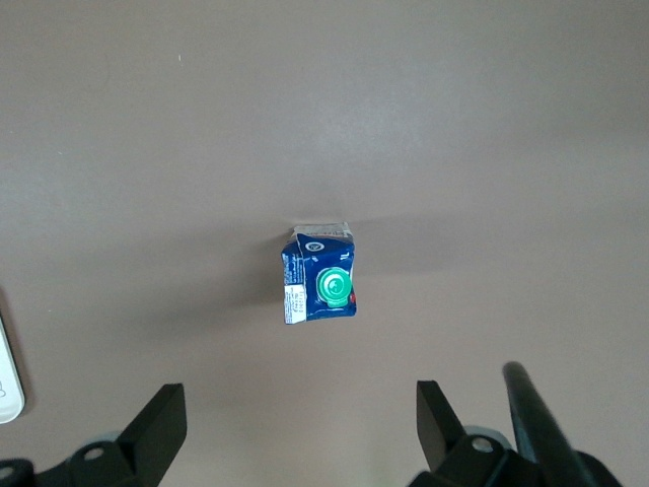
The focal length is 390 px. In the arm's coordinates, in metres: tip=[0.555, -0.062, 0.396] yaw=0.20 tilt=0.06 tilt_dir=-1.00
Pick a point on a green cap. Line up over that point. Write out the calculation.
Green cap: pixel (335, 281)
Spot straight below the gripper: (308, 272)
Offset right in the image ~ 0.025 m
Offset up in the image ~ -0.008 m
Image right, in the arm's axes = (cos(yaw), sin(yaw)) = (cos(0.20), sin(0.20)) = (0.980, 0.199)
Image up, in the arm's axes = (-sin(yaw), cos(yaw)) = (-0.199, 0.980)
Move = offset right * image right + offset up * image up = 0.025 * (0.980, 0.199) + (-0.008) * (-0.199, 0.980) = (0.026, -0.003) m
Target = tip + move = (0.555, -0.062) + (0.026, -0.003) = (0.581, -0.065) m
Length of the move = sqrt(0.026**2 + (-0.003)**2) = 0.026 m
Already lined up (within 0.02 m)? 0.026 >= 0.02, so no
